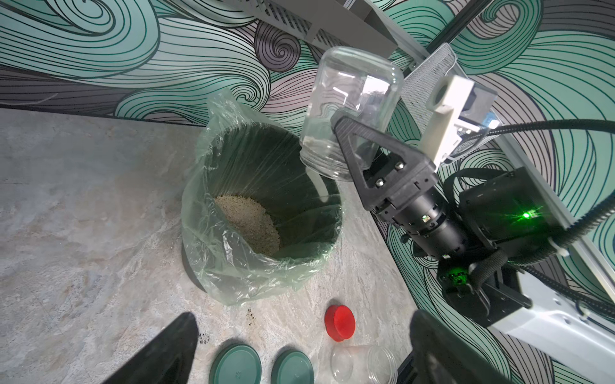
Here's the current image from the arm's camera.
1. How far is the dark green round lid at (293, 371) from my fingertips (cm)? Round it. Answer in JSON.
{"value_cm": 41}
